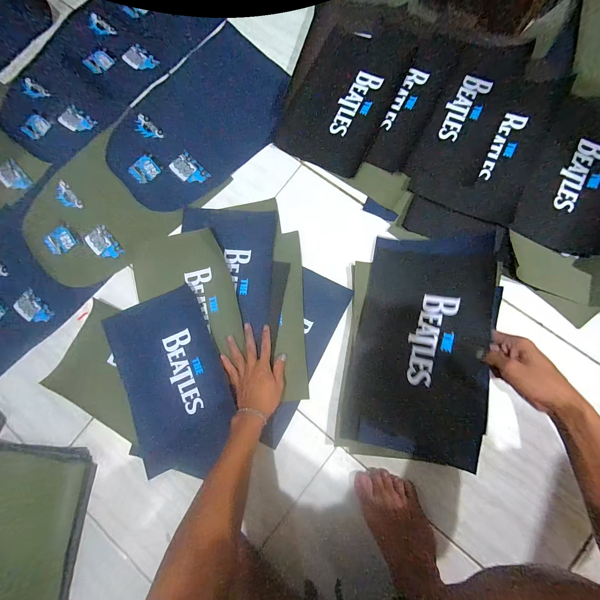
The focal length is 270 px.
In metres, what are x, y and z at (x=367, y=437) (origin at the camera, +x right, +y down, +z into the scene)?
(0.119, 0.245, 0.484)

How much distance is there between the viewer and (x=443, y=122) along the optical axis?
573mm

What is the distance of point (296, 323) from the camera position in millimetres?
534

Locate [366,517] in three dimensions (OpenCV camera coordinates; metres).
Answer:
(0.112, 0.368, 0.460)

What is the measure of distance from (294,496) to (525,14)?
1017 mm

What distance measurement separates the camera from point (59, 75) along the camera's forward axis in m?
0.683

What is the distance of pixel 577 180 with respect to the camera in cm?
52.7

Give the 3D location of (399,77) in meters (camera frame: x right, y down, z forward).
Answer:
(0.216, -0.482, 0.590)

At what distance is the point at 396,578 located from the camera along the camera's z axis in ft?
1.357

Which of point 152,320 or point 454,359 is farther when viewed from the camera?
point 152,320

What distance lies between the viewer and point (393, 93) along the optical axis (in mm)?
588

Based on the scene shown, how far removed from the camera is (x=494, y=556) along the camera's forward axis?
44.9 cm

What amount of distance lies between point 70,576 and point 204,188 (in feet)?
2.633

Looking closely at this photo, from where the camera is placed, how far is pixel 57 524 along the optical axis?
0.542 m

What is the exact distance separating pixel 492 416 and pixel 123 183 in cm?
88.9

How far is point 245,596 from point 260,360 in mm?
386

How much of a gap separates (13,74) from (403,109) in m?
0.991

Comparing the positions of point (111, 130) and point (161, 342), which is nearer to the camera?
point (161, 342)

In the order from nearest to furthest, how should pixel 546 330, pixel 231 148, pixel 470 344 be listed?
pixel 470 344, pixel 546 330, pixel 231 148

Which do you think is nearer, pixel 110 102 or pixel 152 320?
pixel 152 320

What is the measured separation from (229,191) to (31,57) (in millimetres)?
693

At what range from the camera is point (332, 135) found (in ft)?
1.943

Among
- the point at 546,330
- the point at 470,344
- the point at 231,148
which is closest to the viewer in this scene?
the point at 470,344
